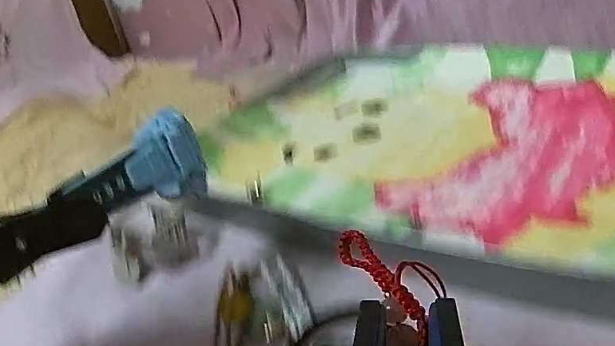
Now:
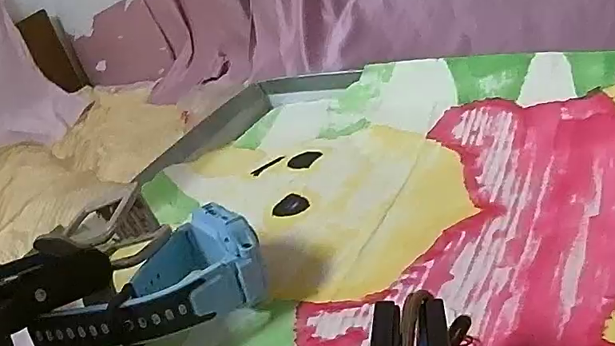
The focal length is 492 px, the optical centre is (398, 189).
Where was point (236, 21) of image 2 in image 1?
[285, 10]
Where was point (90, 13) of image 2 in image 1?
out of view
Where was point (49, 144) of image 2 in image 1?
[89, 104]
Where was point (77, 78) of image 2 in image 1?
[119, 46]
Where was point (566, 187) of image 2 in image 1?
[560, 136]
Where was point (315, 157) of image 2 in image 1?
[382, 107]
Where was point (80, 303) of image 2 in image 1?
moved
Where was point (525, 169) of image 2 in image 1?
[532, 124]
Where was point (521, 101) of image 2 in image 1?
[534, 81]
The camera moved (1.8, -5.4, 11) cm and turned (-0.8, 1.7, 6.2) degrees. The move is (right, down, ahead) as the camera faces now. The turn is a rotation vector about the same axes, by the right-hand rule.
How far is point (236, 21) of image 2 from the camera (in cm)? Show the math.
Match in image 1: (285, 10)
Lens distortion: too large to triangulate
Estimated depth ≈ 137.2 cm
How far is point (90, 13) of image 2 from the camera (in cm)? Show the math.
Match in image 1: out of view, so can't triangulate
Estimated depth ≈ 181.6 cm
